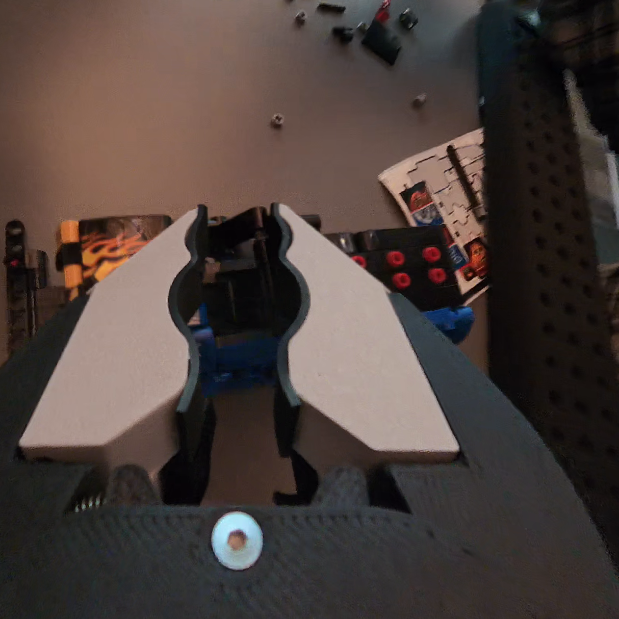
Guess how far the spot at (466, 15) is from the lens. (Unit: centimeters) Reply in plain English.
The spot at (466, 15) lies at roughly 39.2 cm from the camera.
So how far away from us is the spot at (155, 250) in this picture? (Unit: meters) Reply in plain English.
The camera sees the spot at (155, 250) at a depth of 0.103 m.
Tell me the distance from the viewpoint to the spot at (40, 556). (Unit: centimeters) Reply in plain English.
The spot at (40, 556) appears at a camera distance of 4.7 cm.
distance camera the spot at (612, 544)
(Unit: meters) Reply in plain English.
The distance from the camera to the spot at (612, 544) is 0.286 m.
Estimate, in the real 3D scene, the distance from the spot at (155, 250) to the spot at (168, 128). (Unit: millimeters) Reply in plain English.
The Euclidean distance from the spot at (155, 250) to the spot at (168, 128) measures 147 mm.
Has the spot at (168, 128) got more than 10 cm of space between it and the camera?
yes
